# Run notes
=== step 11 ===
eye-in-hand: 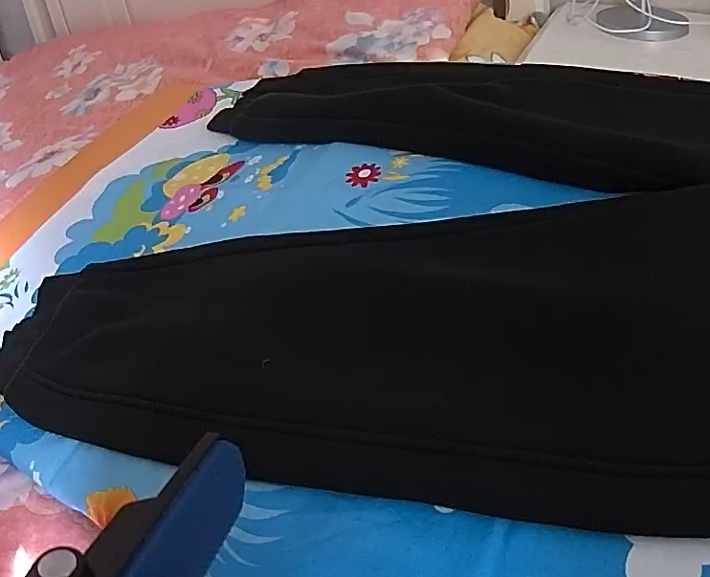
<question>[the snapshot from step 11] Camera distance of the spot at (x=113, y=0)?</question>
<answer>53.3 inches</answer>
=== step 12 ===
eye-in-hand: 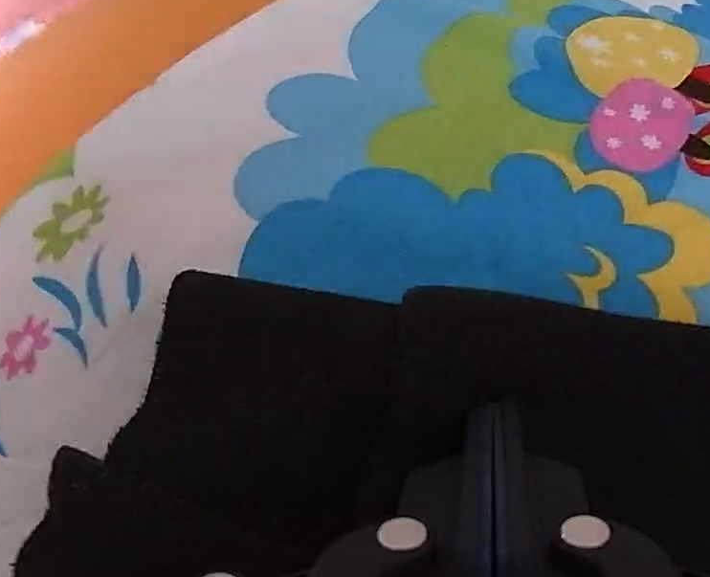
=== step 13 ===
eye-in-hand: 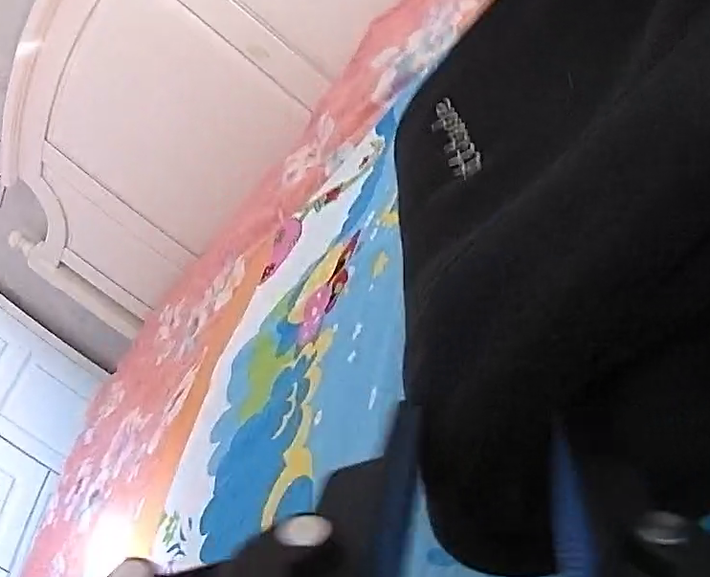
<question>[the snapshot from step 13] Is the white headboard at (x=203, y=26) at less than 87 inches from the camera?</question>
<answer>Yes</answer>
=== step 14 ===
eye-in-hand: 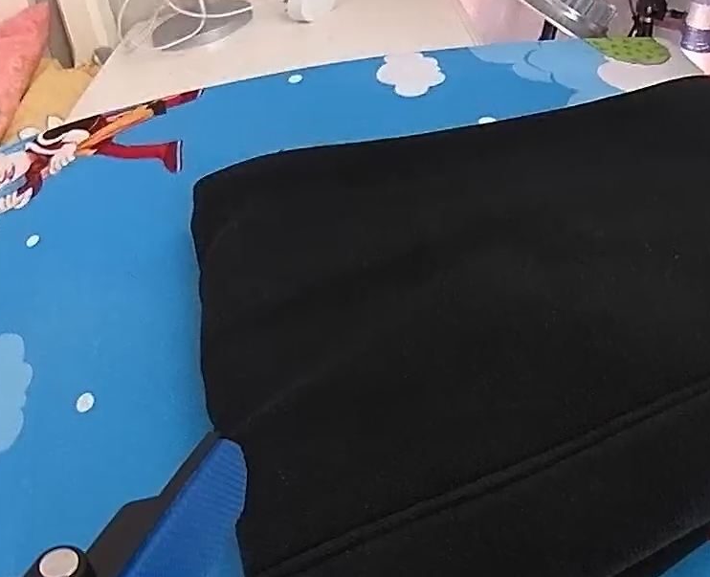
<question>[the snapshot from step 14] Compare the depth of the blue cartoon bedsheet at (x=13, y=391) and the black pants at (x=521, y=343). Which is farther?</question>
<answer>The blue cartoon bedsheet</answer>
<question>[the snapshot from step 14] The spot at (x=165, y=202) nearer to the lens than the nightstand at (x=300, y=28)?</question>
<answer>Yes</answer>
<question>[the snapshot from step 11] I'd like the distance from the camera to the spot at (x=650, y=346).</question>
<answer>11.6 inches</answer>
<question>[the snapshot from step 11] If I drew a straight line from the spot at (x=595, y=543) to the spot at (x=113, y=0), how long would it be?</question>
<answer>63.7 inches</answer>
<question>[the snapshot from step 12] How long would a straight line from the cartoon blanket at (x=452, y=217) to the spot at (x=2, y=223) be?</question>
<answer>6.2 inches</answer>
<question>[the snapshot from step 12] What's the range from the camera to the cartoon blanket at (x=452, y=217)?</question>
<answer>6.8 inches</answer>
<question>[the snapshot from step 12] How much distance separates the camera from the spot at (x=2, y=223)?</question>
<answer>7.2 inches</answer>
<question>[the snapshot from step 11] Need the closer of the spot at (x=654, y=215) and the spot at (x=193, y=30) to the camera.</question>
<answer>The spot at (x=654, y=215)</answer>
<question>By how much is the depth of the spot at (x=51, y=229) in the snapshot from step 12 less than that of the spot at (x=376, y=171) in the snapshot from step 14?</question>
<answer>5.0 inches</answer>
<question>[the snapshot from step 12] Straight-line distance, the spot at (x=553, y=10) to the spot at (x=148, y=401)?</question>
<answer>9.2 inches</answer>
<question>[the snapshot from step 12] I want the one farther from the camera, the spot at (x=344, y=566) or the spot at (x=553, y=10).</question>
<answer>The spot at (x=553, y=10)</answer>
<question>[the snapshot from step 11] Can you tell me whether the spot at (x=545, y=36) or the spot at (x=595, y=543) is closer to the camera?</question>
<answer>The spot at (x=595, y=543)</answer>
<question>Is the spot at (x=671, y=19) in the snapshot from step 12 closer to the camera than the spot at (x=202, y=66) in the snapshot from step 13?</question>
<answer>Yes</answer>
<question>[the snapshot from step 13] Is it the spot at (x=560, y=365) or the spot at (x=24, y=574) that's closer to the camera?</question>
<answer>The spot at (x=560, y=365)</answer>
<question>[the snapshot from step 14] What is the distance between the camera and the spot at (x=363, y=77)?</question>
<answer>20.1 inches</answer>
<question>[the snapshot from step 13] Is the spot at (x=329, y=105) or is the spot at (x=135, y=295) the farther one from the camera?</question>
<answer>The spot at (x=135, y=295)</answer>
